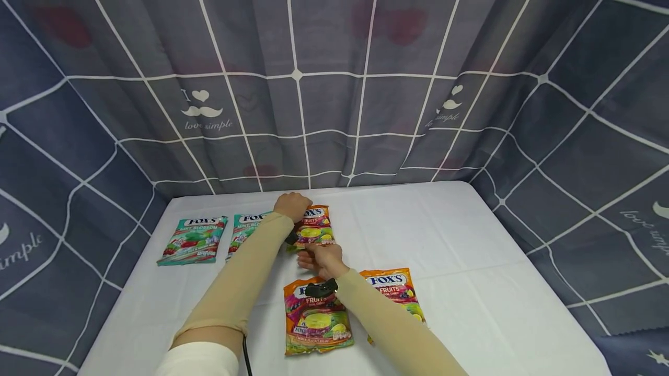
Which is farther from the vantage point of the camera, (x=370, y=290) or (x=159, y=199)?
(x=159, y=199)

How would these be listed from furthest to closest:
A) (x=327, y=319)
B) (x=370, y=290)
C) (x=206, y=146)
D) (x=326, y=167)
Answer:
(x=326, y=167)
(x=206, y=146)
(x=327, y=319)
(x=370, y=290)

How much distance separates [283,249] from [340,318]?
0.231 metres

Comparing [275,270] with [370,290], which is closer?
[370,290]

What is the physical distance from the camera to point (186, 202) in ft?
2.492

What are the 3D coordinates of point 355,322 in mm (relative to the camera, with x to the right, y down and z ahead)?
(38, 312, 502)

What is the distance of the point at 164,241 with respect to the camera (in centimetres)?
64.4

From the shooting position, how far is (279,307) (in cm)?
53.7

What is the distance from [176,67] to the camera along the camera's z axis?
0.485 metres

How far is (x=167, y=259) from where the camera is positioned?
1.928 feet

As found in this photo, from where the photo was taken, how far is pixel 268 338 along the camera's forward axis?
0.522m

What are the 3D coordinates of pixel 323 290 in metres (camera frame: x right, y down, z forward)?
(-0.026, 0.215, 0.454)

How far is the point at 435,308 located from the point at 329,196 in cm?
45.6

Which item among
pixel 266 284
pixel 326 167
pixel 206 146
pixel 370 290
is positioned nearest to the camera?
pixel 370 290

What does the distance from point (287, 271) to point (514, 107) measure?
75.9cm

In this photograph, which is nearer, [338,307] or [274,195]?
[338,307]

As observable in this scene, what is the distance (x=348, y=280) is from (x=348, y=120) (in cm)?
41.4

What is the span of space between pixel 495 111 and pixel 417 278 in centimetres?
53.1

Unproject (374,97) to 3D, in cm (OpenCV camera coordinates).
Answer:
(8.6, -23.6, 56.6)

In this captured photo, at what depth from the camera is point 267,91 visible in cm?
52.5

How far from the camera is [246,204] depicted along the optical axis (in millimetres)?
743

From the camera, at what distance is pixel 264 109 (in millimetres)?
565

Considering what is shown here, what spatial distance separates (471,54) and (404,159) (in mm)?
318
